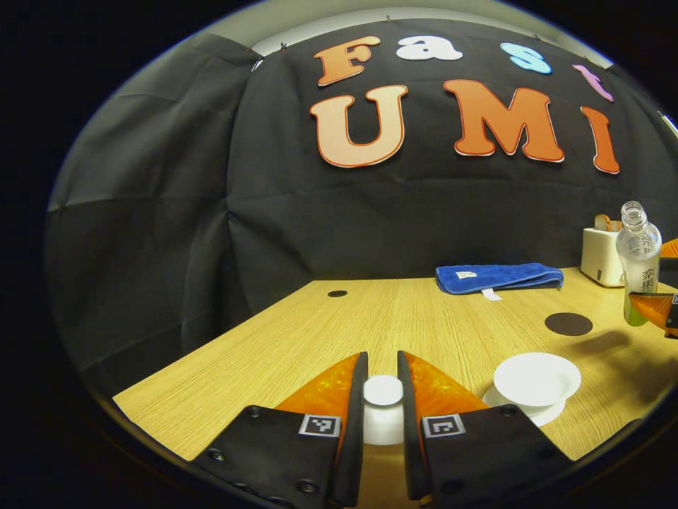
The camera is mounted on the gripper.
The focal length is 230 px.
Query: Please determine how far apart the white teacup lid at (383, 390) and the spot at pixel (407, 145) are. I need it in m.
Result: about 0.649 m
Query: The spot at pixel (280, 185) to the spot at pixel (260, 121), how far? I need it in m.
Result: about 0.291 m
Query: Quick one: depth of the white teacup lid at (383, 390)? I need it in m.
Result: about 0.094 m
